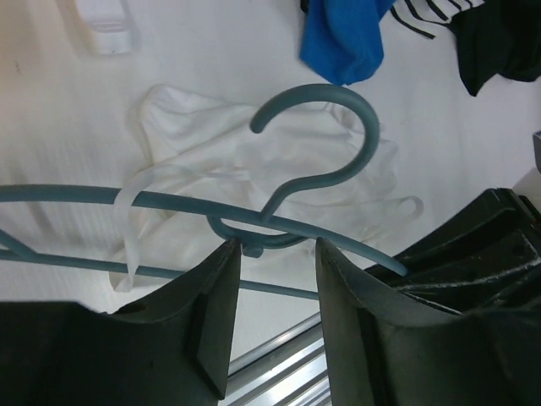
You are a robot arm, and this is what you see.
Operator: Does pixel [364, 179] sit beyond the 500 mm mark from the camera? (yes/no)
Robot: No
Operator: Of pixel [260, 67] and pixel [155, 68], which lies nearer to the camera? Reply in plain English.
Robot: Pixel [155, 68] is nearer the lens.
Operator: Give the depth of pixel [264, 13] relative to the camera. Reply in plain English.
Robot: About 301 mm from the camera.
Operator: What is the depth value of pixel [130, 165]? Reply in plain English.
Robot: 253 mm.
